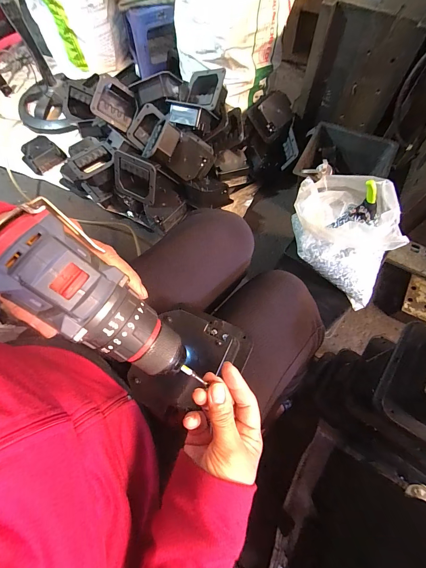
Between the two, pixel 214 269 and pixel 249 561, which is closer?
pixel 214 269

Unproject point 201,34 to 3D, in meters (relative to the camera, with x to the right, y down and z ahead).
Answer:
(-0.039, -0.820, 0.907)

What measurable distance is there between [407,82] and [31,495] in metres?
1.15

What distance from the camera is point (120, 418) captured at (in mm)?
312

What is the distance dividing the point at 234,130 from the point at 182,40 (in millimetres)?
353

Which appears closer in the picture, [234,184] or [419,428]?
[419,428]

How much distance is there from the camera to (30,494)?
0.17 m

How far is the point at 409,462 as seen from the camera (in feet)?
1.73

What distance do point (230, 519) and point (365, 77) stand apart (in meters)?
1.13

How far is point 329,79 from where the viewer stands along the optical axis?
915 millimetres

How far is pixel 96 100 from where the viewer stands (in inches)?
34.70

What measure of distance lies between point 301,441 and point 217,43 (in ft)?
3.98

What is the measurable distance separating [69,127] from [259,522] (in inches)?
61.43

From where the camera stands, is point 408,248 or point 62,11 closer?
point 408,248

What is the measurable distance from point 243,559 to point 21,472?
27.12 inches

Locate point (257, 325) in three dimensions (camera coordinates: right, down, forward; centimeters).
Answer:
(6.1, 5.8, 38.0)

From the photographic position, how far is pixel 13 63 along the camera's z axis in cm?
145.0

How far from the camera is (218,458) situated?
0.764ft

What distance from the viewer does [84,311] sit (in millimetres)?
172

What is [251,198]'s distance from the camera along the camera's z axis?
1.03 meters

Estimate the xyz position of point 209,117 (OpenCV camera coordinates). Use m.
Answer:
(-0.011, -0.536, 0.887)

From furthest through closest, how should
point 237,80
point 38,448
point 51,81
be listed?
point 51,81 → point 237,80 → point 38,448

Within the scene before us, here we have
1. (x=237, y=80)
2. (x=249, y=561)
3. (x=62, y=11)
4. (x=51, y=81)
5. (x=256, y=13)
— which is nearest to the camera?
(x=249, y=561)
